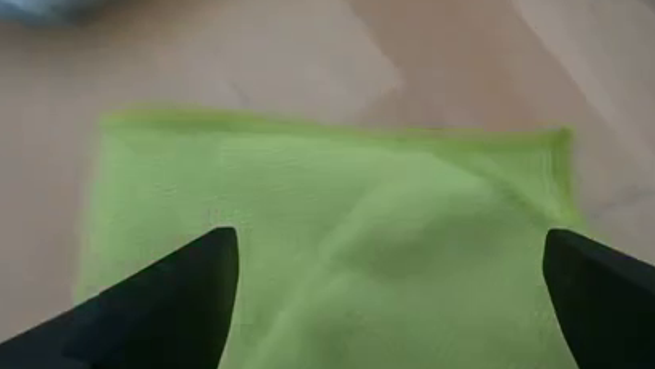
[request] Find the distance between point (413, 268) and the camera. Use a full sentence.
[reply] Point (413, 268) sits 15.1 cm from the camera.
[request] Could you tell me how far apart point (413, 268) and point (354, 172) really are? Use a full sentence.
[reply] As the crow flies, point (413, 268) to point (354, 172) is 3.3 cm.
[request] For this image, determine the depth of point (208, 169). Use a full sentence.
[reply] The z-distance from the camera to point (208, 169) is 15.8 cm.
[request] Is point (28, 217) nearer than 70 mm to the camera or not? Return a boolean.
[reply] false
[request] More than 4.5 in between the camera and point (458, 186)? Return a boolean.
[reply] true
